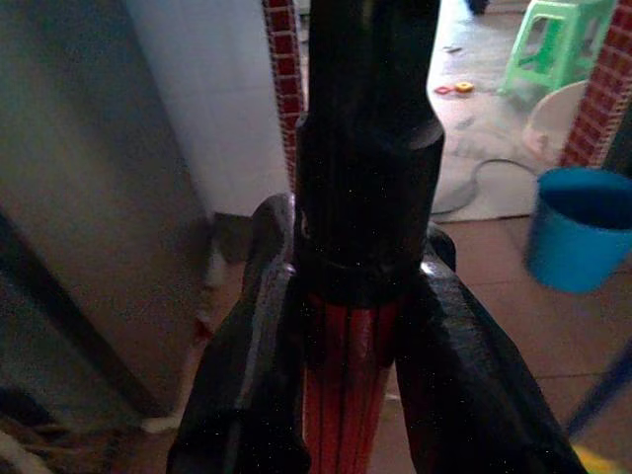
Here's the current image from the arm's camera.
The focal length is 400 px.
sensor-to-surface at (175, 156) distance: 99.2 cm
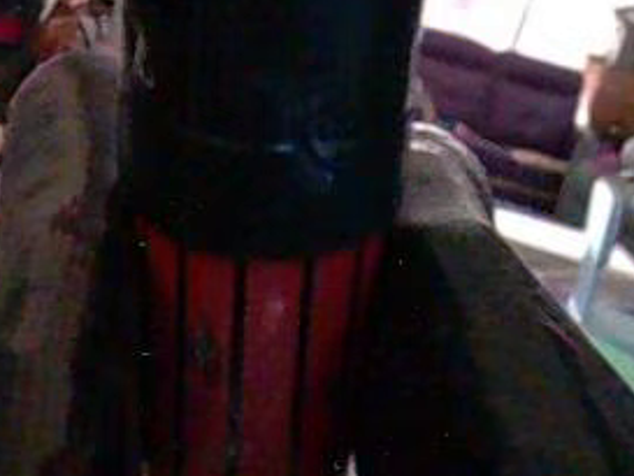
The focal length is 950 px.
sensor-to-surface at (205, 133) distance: 6.6 cm
